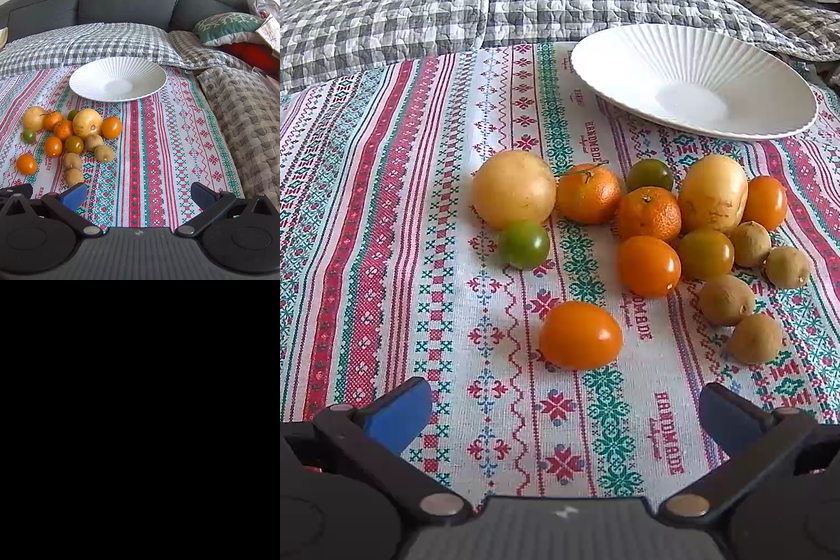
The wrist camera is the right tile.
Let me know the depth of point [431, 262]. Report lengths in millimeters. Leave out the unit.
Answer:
230
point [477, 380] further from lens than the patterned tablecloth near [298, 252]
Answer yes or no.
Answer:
No.
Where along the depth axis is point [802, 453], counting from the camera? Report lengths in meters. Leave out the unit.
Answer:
0.08
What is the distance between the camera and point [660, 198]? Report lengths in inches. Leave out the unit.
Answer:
9
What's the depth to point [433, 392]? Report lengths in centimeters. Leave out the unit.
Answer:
18
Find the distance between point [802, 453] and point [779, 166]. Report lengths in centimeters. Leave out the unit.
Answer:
27
